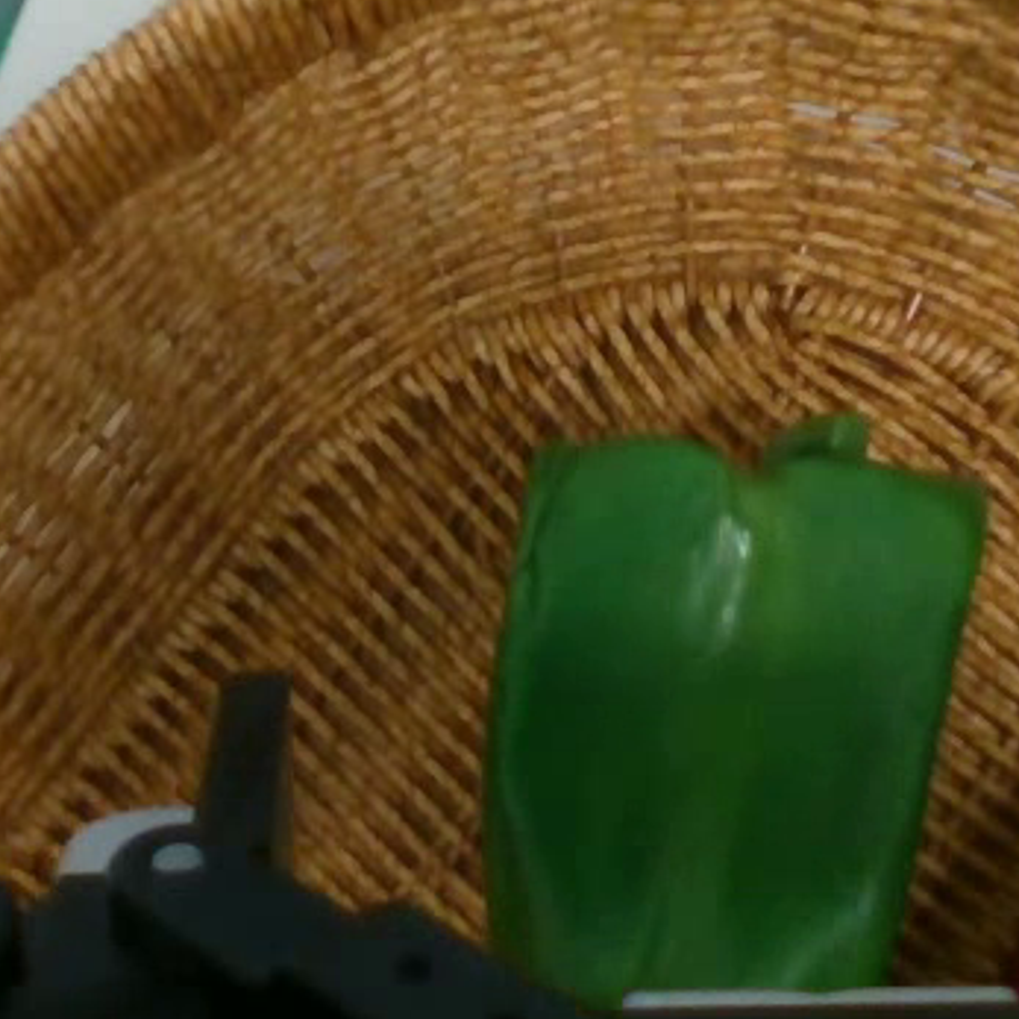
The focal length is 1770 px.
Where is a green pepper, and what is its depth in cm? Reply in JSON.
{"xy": [732, 706], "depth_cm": 22.4}
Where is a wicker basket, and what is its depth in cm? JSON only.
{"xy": [36, 486], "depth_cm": 29.0}
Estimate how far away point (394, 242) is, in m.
0.291
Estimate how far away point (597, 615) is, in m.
0.229
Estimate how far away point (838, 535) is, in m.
0.226
